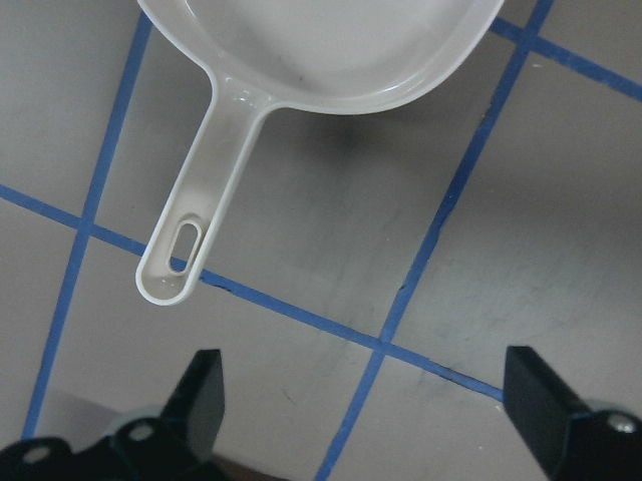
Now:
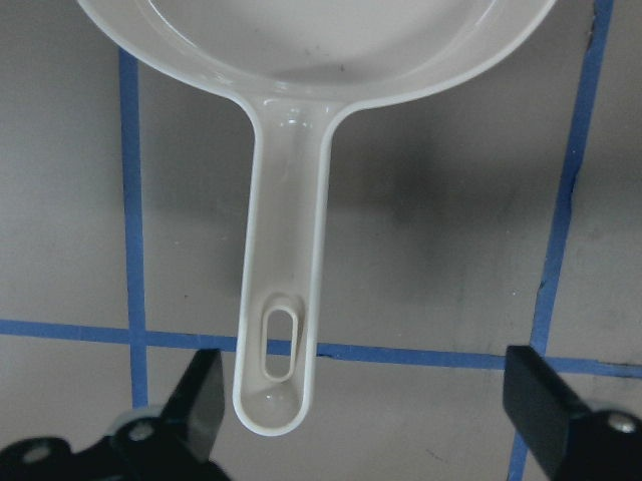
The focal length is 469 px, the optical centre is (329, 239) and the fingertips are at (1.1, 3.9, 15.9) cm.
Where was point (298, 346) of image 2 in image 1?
[196, 254]
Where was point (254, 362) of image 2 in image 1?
[161, 254]
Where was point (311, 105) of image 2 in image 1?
[258, 92]
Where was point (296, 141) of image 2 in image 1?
[241, 114]
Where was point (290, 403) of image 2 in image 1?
[177, 289]
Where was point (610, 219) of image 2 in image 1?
[464, 254]
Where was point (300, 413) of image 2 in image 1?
[180, 294]
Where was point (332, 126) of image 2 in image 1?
[267, 111]
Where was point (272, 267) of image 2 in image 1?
[195, 193]
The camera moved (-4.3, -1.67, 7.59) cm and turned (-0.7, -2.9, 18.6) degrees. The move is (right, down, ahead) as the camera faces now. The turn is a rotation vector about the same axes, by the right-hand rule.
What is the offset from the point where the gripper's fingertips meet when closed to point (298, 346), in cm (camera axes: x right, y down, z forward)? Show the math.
In image 1: (196, 254)
Lens distortion: small
Without the rotation = (196, 254) rotated by (0.7, 2.9, -18.6) degrees = (232, 286)
Disparity in x = 232 - 298 = -66 px
Pixels from centre = 232 - 329 = -97 px
Depth = (focal length * move right - pixels from centre * move ahead) / disparity = (469 * (-4.3) - (-97) * 7.59) / (-66) = (-2016.7 - (-736.23)) / (-66) = -1280.47 / (-66) = 19.4 cm
Right of the camera = (x - centre x) * depth / focal length = (298 - 329) * 19.4 / 469 = -1.3 cm
Down from the camera = (y - centre y) * depth / focal length = (346 - 239) * 19.4 / 469 = 4.4 cm
Offset = (right, down, depth) - fingertips = (-1.3, 4.4, 19.4) - (1.1, 3.9, 15.9) = (-2.4, 0.5, 3.5) cm
Would closing now pinch that exact spot? no
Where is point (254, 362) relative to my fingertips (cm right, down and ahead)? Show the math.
In image 1: (161, 254)
Lens distortion: small
Without the rotation = (161, 254) rotated by (0.7, 2.9, -18.6) degrees = (199, 296)
Disparity in y = 296 - 362 = -66 px
Pixels from centre = 296 - 239 = 57 px
Depth = (focal length * move down - pixels from centre * move ahead) / disparity = (469 * (-1.67) - 57 * 7.59) / (-66) = (-783.23 - 432.63) / (-66) = -1215.86 / (-66) = 18.4 cm
Right of the camera = (x - centre x) * depth / focal length = (254 - 329) * 18.4 / 469 = -2.9 cm
Down from the camera = (y - centre y) * depth / focal length = (362 - 239) * 18.4 / 469 = 4.8 cm
Offset = (right, down, depth) - fingertips = (-2.9, 4.8, 18.4) - (1.1, 3.9, 15.9) = (-4.0, 0.9, 2.5) cm
Would closing now pinch that exact spot? no
